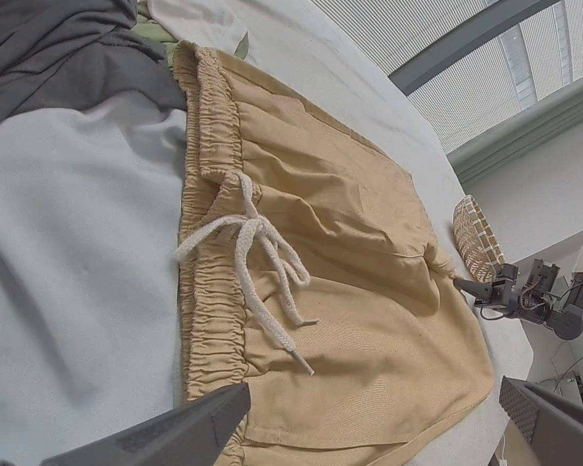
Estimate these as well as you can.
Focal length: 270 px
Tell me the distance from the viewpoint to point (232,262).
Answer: 16.8cm
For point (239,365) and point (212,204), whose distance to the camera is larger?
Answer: point (212,204)
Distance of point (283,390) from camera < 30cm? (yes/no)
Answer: yes
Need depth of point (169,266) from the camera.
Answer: 15.3cm
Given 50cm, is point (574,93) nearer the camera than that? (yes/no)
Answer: no
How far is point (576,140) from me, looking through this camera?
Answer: 122.2cm
